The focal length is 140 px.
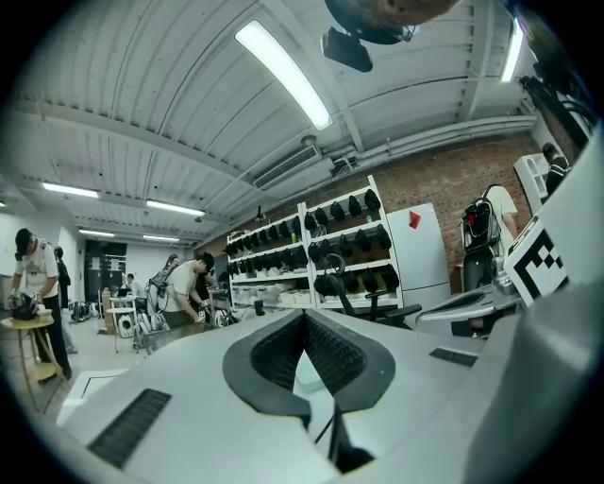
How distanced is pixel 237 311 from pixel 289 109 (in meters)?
3.52

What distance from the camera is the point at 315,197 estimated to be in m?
2.82

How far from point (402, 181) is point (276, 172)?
2.14m

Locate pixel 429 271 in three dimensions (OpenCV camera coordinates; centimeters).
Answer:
(137.7, 33.1, 119.3)

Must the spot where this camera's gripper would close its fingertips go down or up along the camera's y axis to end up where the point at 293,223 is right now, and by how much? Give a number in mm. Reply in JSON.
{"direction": "up", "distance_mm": 303}

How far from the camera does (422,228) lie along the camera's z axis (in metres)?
1.27

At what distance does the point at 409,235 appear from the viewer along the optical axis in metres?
1.35

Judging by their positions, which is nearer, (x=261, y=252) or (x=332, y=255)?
(x=332, y=255)

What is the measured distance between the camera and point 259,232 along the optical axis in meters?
2.55

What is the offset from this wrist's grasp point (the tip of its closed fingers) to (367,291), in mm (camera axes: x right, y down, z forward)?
(770, 537, 1401)

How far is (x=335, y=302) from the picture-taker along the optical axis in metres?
1.72

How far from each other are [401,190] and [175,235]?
20.272 ft

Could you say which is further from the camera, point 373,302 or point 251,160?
point 251,160

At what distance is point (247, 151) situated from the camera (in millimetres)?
2043

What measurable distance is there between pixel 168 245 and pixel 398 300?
644.1 cm

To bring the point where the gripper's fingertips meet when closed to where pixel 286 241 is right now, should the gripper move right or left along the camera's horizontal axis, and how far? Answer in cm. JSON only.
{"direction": "left", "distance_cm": 27.6}

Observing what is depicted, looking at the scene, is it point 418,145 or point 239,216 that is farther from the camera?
point 239,216

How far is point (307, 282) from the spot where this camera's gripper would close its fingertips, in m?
2.54

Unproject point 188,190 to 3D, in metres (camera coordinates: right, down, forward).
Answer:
(-2.484, -1.115, 2.600)

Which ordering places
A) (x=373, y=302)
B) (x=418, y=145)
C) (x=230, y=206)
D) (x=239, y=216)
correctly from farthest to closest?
(x=239, y=216) > (x=230, y=206) > (x=418, y=145) > (x=373, y=302)

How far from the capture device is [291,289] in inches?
97.88

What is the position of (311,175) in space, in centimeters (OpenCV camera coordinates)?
(20.9, -117.1, 242.2)

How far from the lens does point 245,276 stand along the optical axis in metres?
2.76

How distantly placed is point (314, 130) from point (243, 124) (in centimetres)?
101.9

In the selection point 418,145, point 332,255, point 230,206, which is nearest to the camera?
point 332,255

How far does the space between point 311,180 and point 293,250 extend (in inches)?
55.10

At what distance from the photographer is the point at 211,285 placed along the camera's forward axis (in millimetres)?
4313
